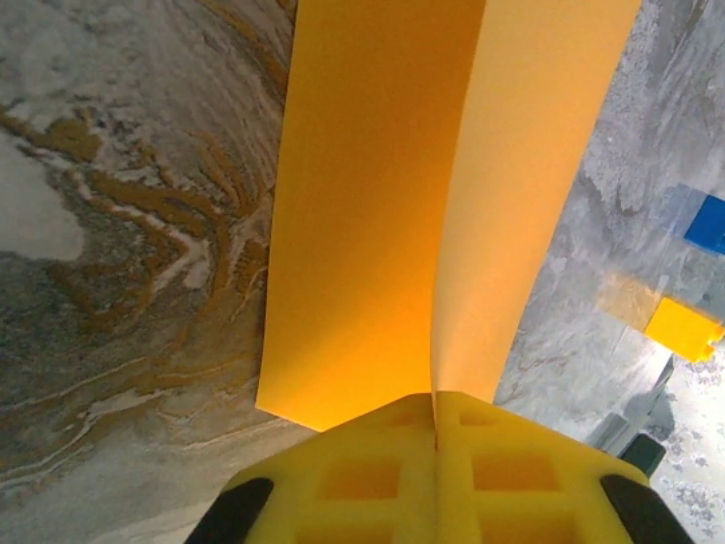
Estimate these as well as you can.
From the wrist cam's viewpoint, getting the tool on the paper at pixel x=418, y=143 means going up.
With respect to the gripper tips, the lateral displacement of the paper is 0.002 m left.
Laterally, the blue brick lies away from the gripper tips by 0.176 m right.
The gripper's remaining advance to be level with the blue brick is 0.227 m.
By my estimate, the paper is 0.076 m from the camera.
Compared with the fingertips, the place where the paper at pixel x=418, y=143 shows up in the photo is higher.
